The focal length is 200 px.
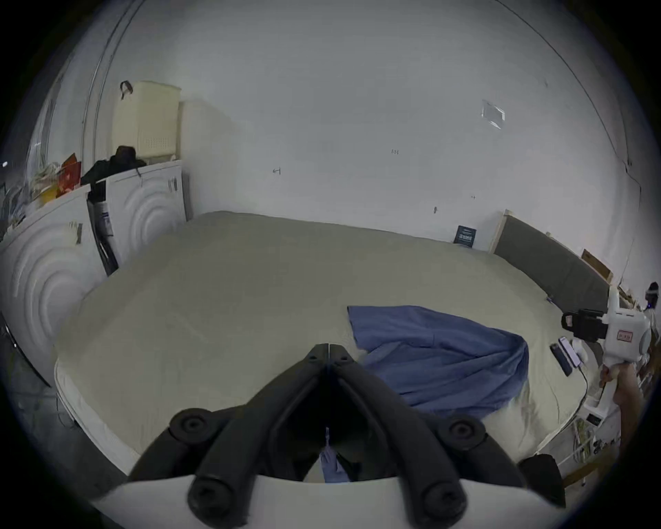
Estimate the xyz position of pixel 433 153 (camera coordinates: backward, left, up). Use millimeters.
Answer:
(-902, -590, 642)

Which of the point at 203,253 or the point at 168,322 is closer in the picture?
the point at 168,322

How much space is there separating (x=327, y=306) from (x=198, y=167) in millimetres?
1210

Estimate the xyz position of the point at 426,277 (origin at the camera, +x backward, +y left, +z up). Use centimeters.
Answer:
(-65.3, -34.4, -4.3)

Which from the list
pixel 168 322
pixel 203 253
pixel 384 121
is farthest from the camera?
pixel 384 121

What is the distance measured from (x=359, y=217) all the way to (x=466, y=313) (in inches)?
31.06

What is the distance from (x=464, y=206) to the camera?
3.410ft

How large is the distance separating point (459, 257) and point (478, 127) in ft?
2.79

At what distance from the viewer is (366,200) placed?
3.481 ft

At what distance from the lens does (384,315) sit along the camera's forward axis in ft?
1.42

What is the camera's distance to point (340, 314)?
0.44 meters

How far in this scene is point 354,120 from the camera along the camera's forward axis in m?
0.84

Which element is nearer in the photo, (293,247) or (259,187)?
(293,247)

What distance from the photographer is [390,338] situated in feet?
1.21

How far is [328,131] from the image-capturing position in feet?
2.89

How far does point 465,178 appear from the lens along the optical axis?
3.126 ft

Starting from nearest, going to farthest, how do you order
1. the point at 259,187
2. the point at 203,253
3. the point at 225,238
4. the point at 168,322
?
the point at 168,322, the point at 203,253, the point at 225,238, the point at 259,187

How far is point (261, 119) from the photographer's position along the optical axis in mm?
838

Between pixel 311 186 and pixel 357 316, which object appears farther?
pixel 311 186

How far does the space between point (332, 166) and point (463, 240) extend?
3.245 feet

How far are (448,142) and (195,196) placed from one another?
1614 mm

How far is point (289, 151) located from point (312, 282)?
0.79 meters

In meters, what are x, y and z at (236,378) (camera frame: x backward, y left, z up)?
(-0.269, 0.158, -0.190)
